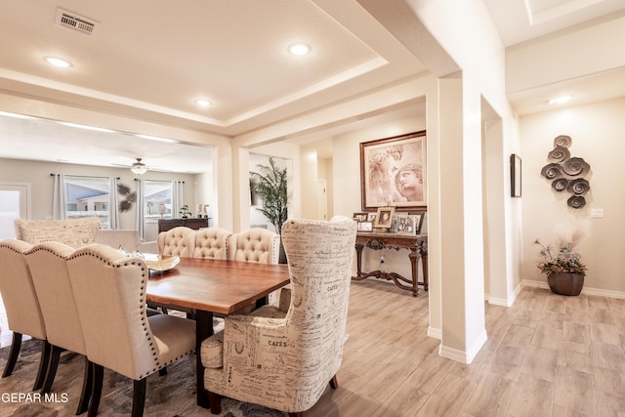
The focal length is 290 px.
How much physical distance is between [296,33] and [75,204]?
8.82 meters

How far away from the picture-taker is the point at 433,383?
76.2 inches

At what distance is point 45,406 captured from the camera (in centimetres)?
175

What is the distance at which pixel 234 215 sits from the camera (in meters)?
4.83

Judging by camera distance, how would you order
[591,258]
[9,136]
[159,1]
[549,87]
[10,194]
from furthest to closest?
[10,194] → [9,136] → [591,258] → [549,87] → [159,1]

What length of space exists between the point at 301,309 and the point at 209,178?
948 cm

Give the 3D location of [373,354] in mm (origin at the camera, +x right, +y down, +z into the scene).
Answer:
(488, 1170, 2309)

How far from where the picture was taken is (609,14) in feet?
8.65

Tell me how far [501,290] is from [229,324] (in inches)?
126

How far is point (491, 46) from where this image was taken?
2.84 m

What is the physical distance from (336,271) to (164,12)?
203 cm

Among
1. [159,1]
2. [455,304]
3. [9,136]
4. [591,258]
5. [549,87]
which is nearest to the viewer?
[159,1]

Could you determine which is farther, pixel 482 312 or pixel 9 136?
pixel 9 136

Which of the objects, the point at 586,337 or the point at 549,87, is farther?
the point at 549,87

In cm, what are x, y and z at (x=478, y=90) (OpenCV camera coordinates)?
(140, -100, 245)

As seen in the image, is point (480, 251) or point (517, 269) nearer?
point (480, 251)

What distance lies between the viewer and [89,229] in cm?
356

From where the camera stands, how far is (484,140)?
340 cm

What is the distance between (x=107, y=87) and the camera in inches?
120

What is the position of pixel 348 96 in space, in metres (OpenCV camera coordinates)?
(0.39, -1.24, 3.19)

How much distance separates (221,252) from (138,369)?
5.19ft

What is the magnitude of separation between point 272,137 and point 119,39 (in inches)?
85.6

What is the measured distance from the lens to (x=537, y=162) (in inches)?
158
